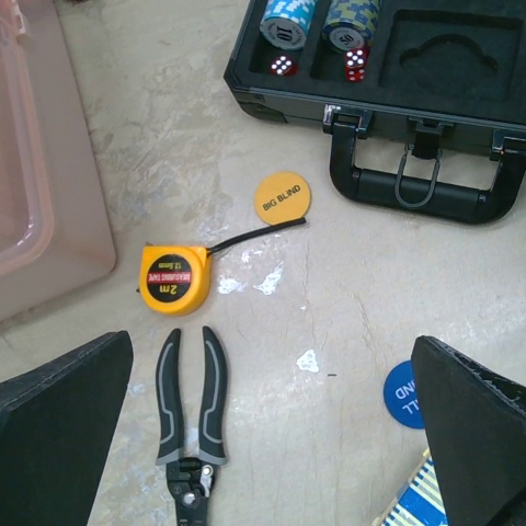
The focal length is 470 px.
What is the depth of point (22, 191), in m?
0.307
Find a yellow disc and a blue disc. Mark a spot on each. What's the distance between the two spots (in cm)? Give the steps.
Yellow disc: pixel (283, 192), depth ≈ 39.7 cm
Blue disc: pixel (399, 391), depth ≈ 34.4 cm
Gap across the image ≈ 17.5 cm
Depth gap = 39.7 - 34.4 = 5.3 cm
Total distance = √(gap across the image² + depth gap²) = √(17.5² + 5.3²) = 18.3 cm
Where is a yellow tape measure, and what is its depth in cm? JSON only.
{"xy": [173, 265], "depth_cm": 38.4}
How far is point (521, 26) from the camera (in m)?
0.336
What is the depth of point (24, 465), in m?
0.088
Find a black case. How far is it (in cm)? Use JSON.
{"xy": [518, 81], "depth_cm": 32.4}
